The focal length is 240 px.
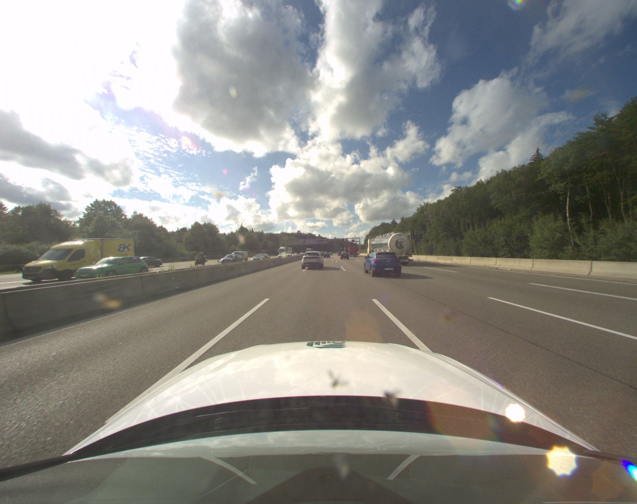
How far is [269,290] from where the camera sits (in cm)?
975

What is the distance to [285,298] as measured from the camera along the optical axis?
787 cm

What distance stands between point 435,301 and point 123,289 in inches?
385

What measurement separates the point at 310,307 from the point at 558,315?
5.85m

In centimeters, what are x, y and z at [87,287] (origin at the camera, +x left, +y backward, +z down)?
(640, -648, 97)

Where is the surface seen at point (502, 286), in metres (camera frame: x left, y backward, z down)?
(-7.34, -9.73, 1.45)

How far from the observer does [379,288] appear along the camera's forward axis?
968cm

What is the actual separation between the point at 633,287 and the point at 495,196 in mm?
48084

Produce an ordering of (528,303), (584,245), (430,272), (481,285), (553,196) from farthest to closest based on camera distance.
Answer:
(553,196) > (584,245) > (430,272) > (481,285) > (528,303)

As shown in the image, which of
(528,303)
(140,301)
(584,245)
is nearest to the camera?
(528,303)

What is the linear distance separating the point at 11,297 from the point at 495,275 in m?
18.8

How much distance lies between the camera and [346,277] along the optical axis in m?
14.1

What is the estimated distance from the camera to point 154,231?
171ft

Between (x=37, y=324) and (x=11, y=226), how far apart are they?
73.1m

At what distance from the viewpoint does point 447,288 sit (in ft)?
31.0

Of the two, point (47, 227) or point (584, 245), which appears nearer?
point (584, 245)

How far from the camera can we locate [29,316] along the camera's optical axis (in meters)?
5.12

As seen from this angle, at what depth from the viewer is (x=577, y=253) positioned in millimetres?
28820

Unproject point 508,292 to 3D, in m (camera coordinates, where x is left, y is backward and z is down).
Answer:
(-6.57, -8.42, 1.45)

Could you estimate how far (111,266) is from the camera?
1453 cm

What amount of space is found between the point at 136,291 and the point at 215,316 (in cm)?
428

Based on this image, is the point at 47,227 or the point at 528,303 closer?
the point at 528,303

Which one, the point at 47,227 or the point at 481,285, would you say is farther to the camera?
the point at 47,227
